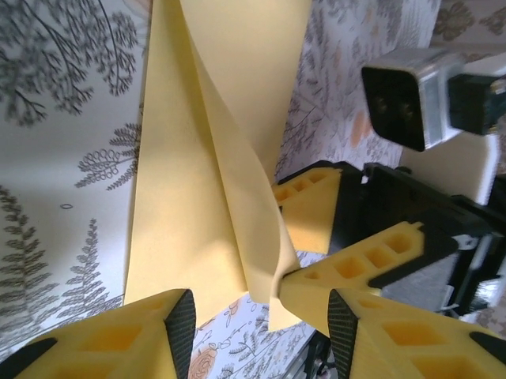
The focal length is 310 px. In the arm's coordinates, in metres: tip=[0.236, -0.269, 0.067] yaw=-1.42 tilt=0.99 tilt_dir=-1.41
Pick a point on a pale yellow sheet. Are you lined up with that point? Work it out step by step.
Pale yellow sheet: at (209, 236)
Spot straight below the gripper: (146, 247)
Error right in the picture ≈ 0.036 m
Error up in the picture ≈ -0.015 m, after correcting for the viewing angle (in raw pixels, the point is above the landing spot)
Picture right, in the arm's axes = (cos(yaw), sin(yaw)) = (cos(-1.42), sin(-1.42)) = (0.150, -0.989)
Picture up, in the arm's axes = (-sin(yaw), cos(yaw)) = (0.989, 0.150)
Move = error right × picture right + error up × picture up = 0.036 × (0.150, -0.989) + (-0.015) × (0.989, 0.150) = (-0.009, -0.038) m
Goal = tip + move = (0.236, -0.269) + (-0.009, -0.038) = (0.227, -0.307) m
Length of the move = √((-0.009)² + (-0.038)²) = 0.039 m
Lined up (within 0.02 m)? 0.039 ≥ 0.02, so no
